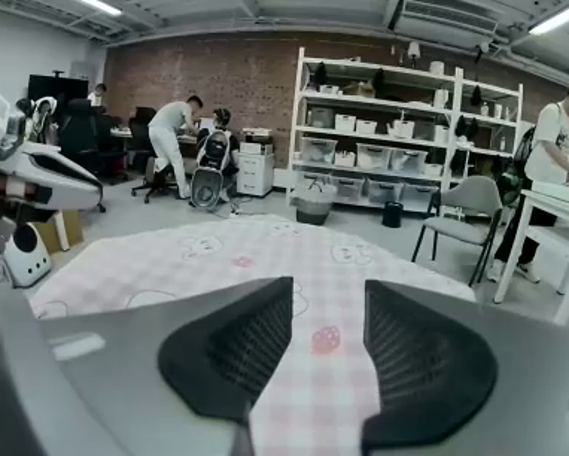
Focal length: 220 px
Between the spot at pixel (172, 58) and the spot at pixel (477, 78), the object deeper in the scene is the spot at pixel (172, 58).
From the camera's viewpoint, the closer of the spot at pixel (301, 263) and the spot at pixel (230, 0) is the spot at pixel (301, 263).
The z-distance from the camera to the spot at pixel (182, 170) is 2.72 metres.
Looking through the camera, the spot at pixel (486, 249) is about 1.11 metres away.
